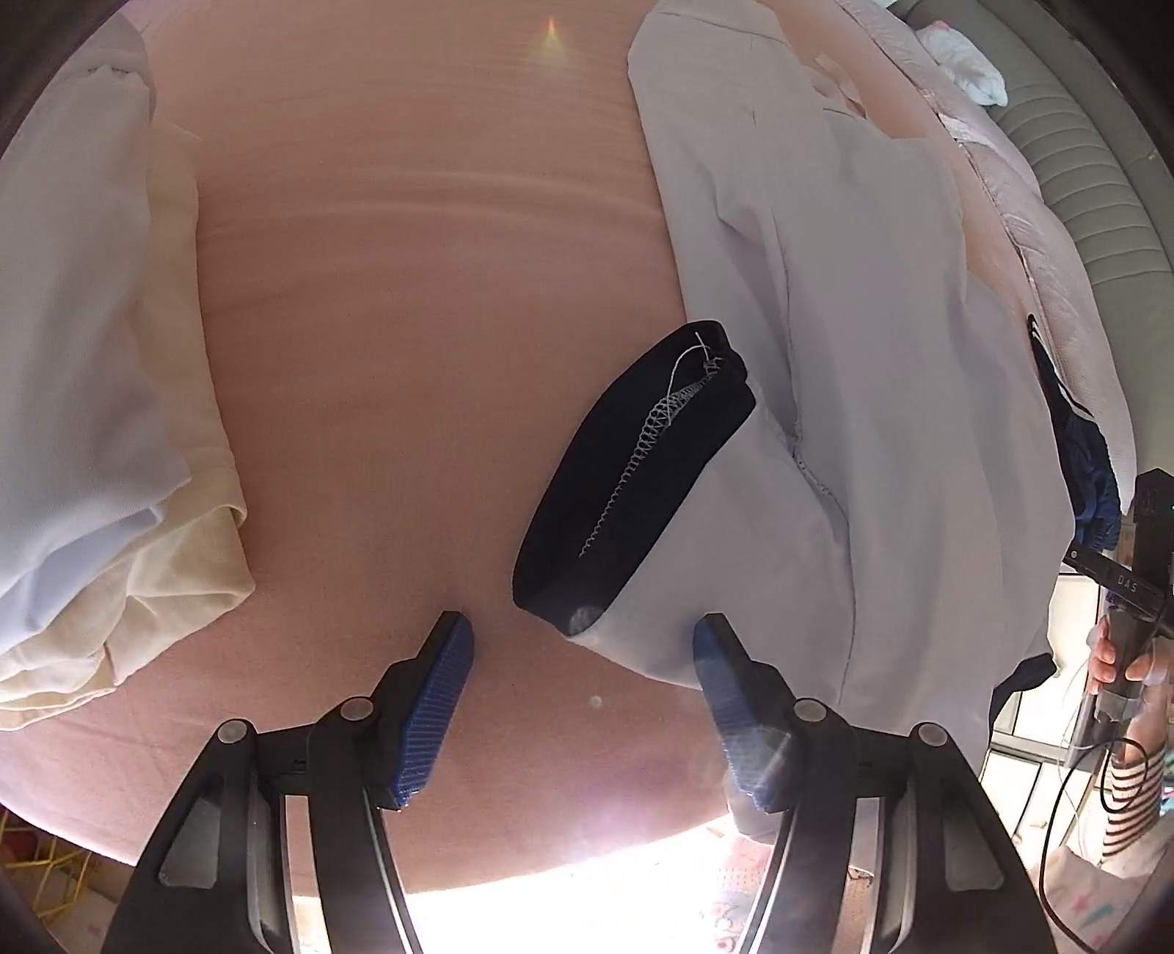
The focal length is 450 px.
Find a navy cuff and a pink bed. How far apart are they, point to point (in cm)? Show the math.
Navy cuff: at (630, 470), depth ≈ 12.4 cm
Pink bed: at (412, 309), depth ≈ 12.2 cm
Offset across the image ≈ 8.2 cm
Depth offset = 12.4 - 12.2 = 0.2 cm
Total distance = √(offset across the image² + depth offset²) = √(8.2² + 0.2²) = 8.2 cm
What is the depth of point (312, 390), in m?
0.112
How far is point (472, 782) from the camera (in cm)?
11.4
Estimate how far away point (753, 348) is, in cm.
14.9
